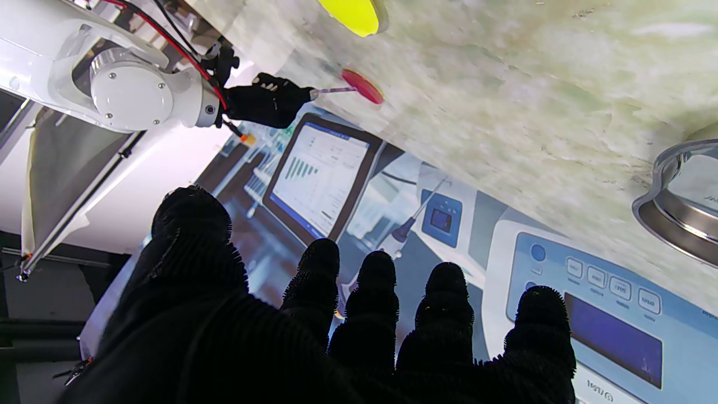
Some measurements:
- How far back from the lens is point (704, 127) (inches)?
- Estimated at 6.5 in.
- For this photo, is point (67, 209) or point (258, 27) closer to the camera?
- The nearer one is point (258, 27).
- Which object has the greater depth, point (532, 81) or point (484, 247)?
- Point (484, 247) is deeper.
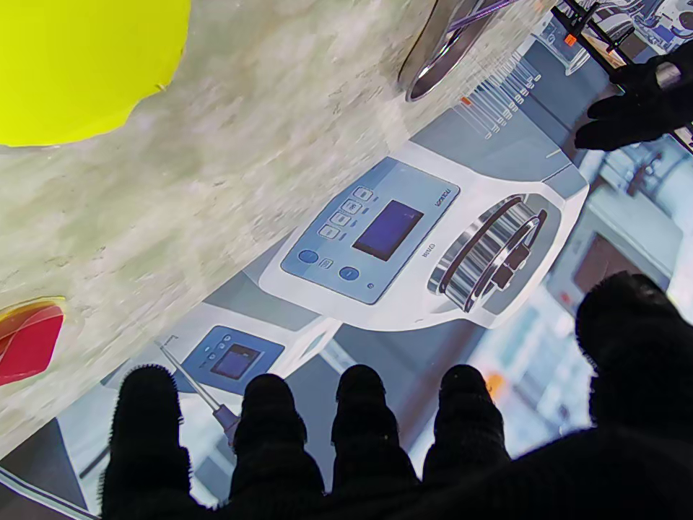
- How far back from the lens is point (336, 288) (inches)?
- Estimated at 24.6 in.
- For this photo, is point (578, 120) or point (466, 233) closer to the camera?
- The nearer one is point (466, 233).
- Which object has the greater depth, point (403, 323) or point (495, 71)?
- Point (495, 71) is deeper.
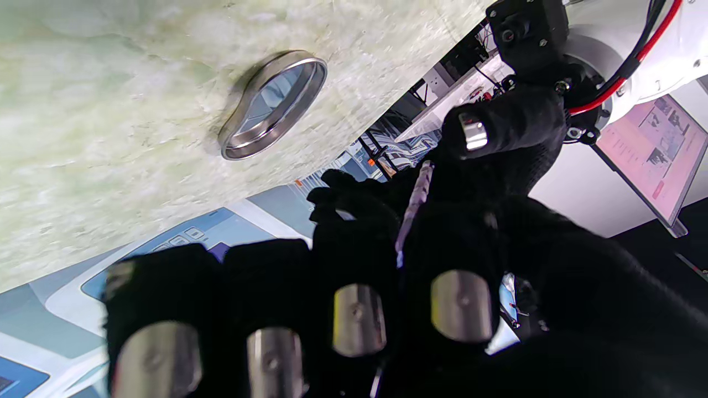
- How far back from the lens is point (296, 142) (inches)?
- Estimated at 25.0 in.
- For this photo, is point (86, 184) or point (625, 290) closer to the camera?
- The nearer one is point (625, 290).
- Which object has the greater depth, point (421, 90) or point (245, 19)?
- Point (421, 90) is deeper.
